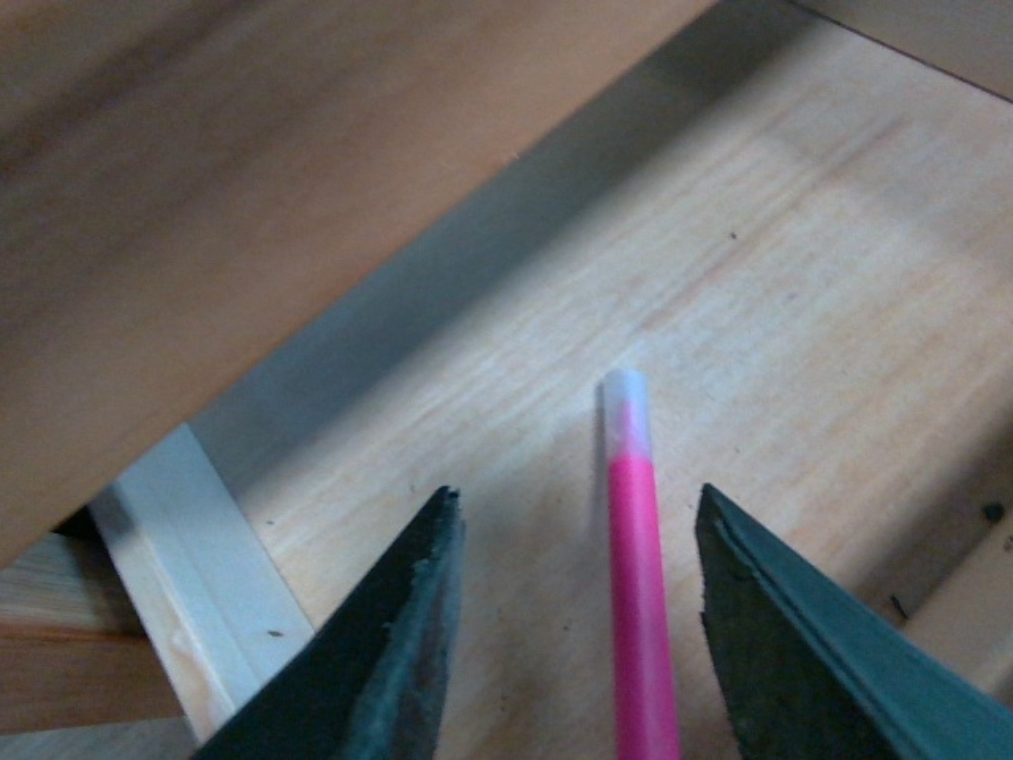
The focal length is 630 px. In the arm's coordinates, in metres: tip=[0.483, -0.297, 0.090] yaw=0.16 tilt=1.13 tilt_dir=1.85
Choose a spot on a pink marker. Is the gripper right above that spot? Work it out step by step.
Pink marker: at (644, 689)
Where the gripper would land: (599, 621)
Offset right in the picture ≈ 0.010 m
Offset up in the picture ≈ -0.016 m
Picture right, in the arm's axes = (cos(yaw), sin(yaw)) = (cos(0.16), sin(0.16)) = (0.987, 0.159)
Picture up, in the arm's axes = (-sin(yaw), cos(yaw)) = (-0.159, 0.987)
Move = offset right × picture right + offset up × picture up = 0.010 × (0.987, 0.159) + (-0.016) × (-0.159, 0.987) = (0.012, -0.014) m
New position = tip + move = (0.483, -0.297) + (0.012, -0.014) = (0.495, -0.311) m
Distance to move = √(0.012² + (-0.014)²) = 0.018 m
Lined up (within 0.02 m)? 0.018 < 0.02, so yes
